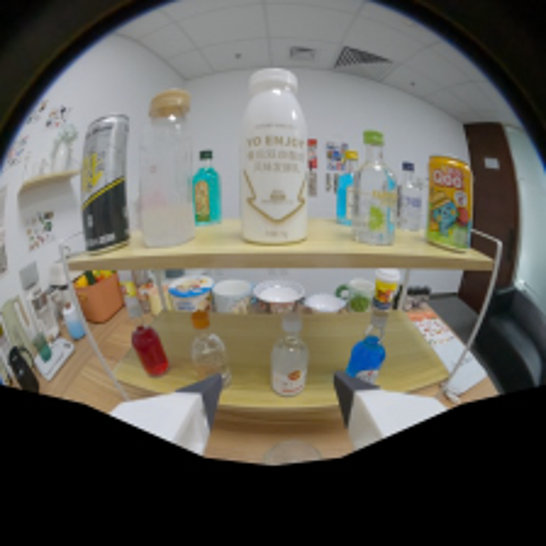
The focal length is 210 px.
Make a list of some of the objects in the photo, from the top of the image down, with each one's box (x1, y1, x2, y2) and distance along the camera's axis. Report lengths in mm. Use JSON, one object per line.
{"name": "white yogurt bottle", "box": [239, 68, 307, 244], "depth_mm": 121}
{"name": "clear glass bottle", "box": [139, 90, 195, 246], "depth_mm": 147}
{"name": "clear glass bottle", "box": [351, 132, 397, 246], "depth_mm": 142}
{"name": "clear glass bottle", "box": [193, 151, 222, 227], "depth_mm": 236}
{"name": "clear glass bottle", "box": [336, 151, 358, 227], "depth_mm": 233}
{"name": "clear glass bottle", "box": [397, 161, 422, 232], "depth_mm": 222}
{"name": "orange basket", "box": [76, 273, 124, 324], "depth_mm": 540}
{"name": "instant noodle cup", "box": [168, 275, 214, 312], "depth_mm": 573}
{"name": "white mug", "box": [212, 280, 254, 314], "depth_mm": 583}
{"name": "white bowl", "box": [254, 280, 305, 302], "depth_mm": 646}
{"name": "white bowl", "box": [305, 292, 346, 312], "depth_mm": 671}
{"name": "clear glass bottle", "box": [271, 312, 310, 397], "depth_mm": 191}
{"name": "clear glass bottle", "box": [190, 312, 232, 388], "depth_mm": 197}
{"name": "blue liquid bottle", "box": [346, 324, 385, 385], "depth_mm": 193}
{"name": "red liquid bottle", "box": [132, 327, 168, 375], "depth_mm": 206}

